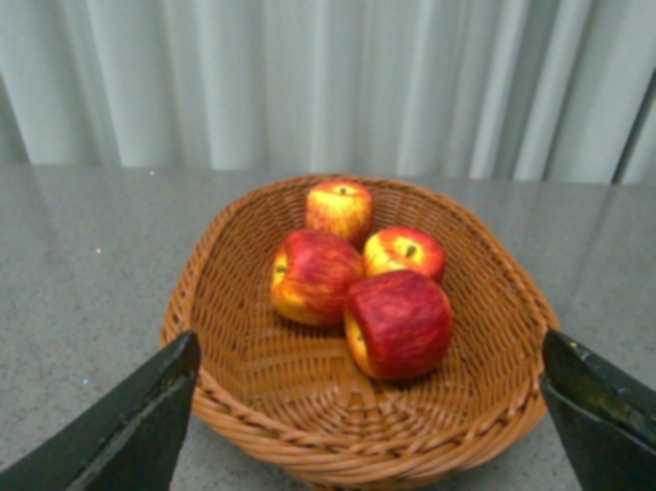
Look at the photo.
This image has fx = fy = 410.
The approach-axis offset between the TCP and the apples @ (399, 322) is 106 millimeters.
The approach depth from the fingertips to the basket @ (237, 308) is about 177 millimeters.
